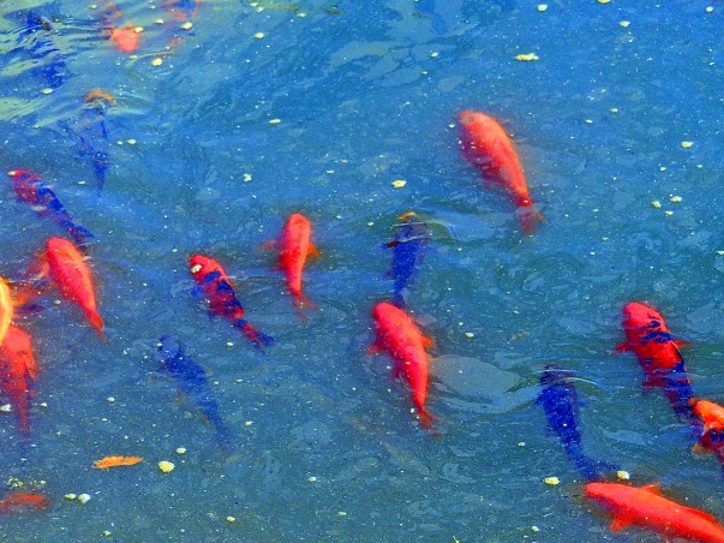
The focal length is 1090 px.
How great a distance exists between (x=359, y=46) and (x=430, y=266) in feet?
6.35

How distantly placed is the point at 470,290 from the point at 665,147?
1.55 meters

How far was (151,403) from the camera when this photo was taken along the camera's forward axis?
16.3ft

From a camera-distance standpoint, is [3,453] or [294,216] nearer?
[3,453]

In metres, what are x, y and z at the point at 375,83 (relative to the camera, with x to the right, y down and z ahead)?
(0.08, -1.15, 6.66)

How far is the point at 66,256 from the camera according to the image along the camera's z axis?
5478 millimetres

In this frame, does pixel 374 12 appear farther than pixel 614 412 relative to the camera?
Yes

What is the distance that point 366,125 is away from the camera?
6.42 metres

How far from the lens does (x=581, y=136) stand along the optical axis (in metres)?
6.29

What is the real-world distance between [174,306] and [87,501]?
1153mm

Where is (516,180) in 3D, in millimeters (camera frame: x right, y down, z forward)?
(828, -488, 5954)

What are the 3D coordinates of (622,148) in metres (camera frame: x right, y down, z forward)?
(1.45, -0.69, 6.22)

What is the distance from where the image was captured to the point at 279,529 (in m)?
4.52

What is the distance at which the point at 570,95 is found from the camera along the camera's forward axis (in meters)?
6.53

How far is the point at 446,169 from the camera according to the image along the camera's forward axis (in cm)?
615

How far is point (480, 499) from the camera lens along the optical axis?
4642 millimetres

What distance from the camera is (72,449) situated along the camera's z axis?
477 cm

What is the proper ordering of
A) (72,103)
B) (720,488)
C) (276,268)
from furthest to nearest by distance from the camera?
(72,103) → (276,268) → (720,488)

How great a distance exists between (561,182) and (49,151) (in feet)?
9.54

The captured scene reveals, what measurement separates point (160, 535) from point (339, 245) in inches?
73.9

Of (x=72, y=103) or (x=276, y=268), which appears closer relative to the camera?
(x=276, y=268)

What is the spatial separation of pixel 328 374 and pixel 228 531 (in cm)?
93

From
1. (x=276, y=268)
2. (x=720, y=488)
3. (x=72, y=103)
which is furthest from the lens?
(x=72, y=103)
